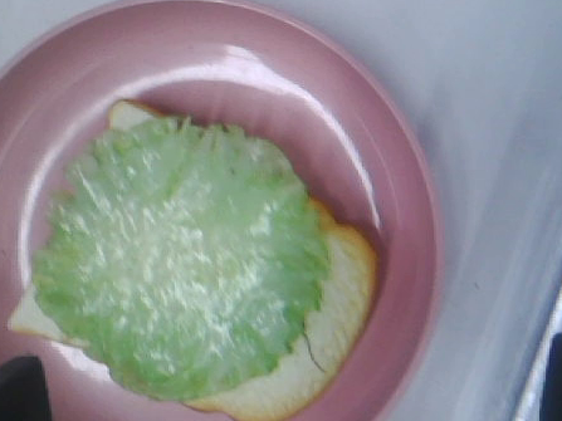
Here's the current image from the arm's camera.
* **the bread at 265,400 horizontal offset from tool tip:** 0.005m to the left.
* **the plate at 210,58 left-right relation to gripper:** Left.
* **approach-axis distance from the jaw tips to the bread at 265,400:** 0.114m.
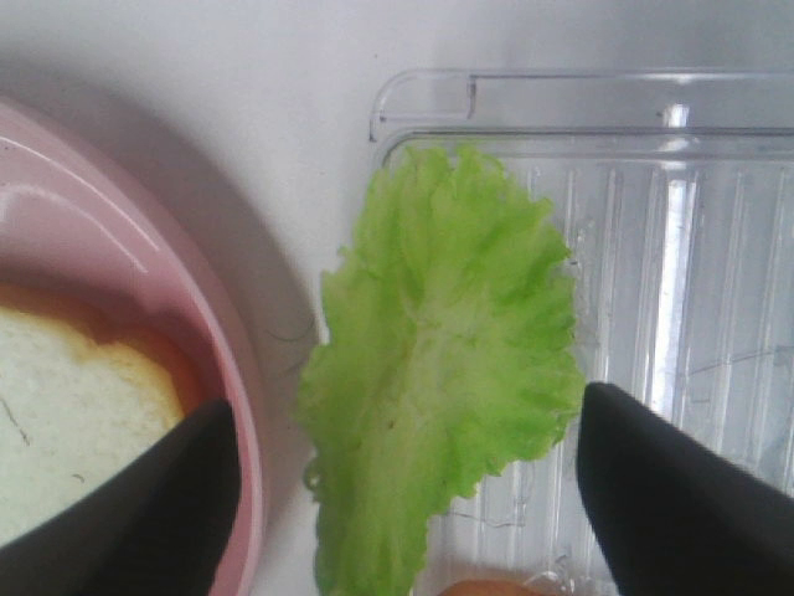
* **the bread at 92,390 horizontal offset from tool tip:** 0.082m to the left.
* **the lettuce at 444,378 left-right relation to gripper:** Right.
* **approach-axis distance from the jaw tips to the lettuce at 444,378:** 0.046m.
